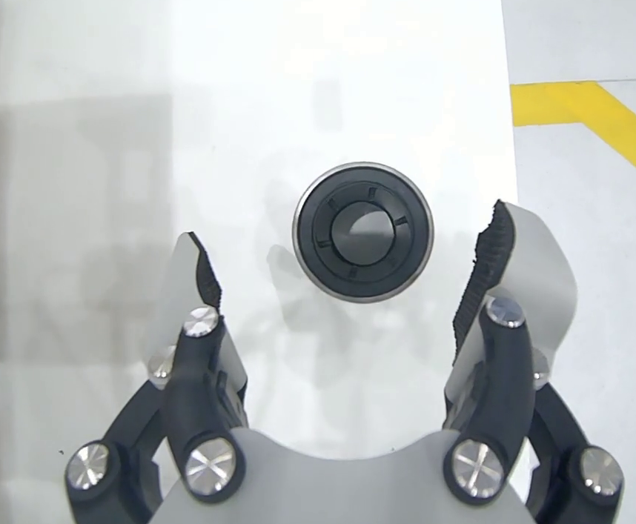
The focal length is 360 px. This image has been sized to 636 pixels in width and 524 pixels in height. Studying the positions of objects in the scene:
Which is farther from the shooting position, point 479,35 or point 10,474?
point 10,474

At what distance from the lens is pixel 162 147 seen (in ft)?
0.688

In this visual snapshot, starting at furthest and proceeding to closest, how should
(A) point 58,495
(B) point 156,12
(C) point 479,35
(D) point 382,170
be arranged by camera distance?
(A) point 58,495 > (B) point 156,12 > (C) point 479,35 > (D) point 382,170

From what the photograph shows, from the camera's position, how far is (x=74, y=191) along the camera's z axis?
220mm

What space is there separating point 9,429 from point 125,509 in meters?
0.236

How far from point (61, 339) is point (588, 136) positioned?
3.064ft

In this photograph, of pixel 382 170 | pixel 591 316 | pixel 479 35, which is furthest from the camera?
pixel 591 316

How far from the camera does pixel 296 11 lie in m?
0.191

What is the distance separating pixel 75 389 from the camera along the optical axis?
0.748ft

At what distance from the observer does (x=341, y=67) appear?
190mm

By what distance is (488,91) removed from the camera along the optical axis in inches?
6.94

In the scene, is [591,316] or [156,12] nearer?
[156,12]

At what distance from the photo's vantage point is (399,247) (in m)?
0.128

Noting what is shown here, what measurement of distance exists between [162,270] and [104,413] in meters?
0.092

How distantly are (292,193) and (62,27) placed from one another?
18.1 cm

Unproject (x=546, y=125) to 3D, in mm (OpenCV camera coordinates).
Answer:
(505, -301, 696)

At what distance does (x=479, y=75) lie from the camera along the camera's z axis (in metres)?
0.176

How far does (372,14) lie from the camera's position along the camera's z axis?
0.604 feet

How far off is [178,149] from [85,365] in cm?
13.9

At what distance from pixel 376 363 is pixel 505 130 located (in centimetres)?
14.8

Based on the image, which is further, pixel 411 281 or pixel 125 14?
pixel 125 14

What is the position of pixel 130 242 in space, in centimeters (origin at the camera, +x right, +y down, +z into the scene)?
(-10.9, -1.2, 21.6)

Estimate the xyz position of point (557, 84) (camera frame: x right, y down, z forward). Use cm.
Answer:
(53.4, -39.9, 68.7)
